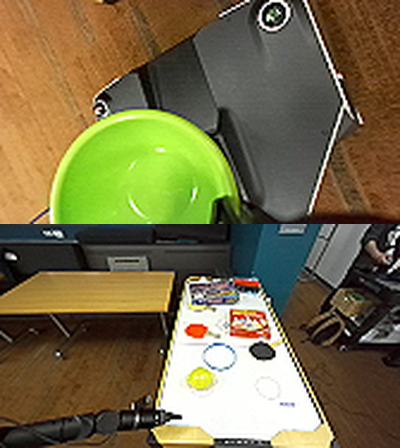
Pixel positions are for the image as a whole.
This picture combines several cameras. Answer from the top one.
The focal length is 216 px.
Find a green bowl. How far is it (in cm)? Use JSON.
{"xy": [141, 175], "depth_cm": 16.5}
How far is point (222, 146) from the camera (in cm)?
43.4
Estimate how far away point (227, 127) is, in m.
0.44
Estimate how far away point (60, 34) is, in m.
1.08
